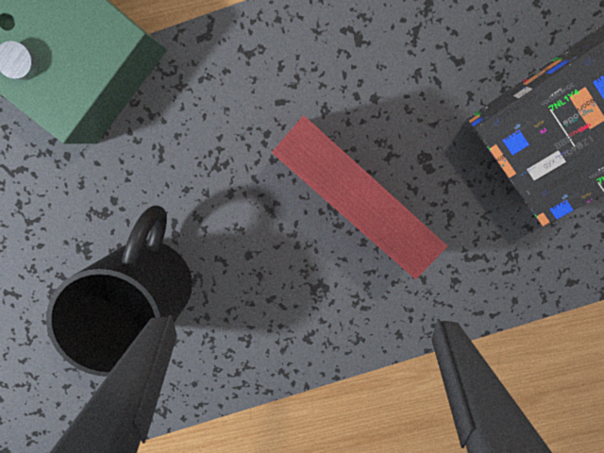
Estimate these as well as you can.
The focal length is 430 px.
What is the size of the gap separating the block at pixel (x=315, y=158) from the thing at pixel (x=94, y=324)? 8.3 centimetres
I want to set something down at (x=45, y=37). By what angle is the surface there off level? 0 degrees
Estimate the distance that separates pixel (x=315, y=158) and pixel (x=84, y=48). 15.6 centimetres
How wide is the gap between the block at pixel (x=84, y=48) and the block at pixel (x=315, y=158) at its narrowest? 10.4 centimetres
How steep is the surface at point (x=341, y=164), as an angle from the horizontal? 0 degrees
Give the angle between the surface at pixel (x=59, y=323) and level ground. 90 degrees
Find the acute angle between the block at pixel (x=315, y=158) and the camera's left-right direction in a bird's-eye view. 41 degrees
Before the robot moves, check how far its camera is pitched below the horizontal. 79 degrees
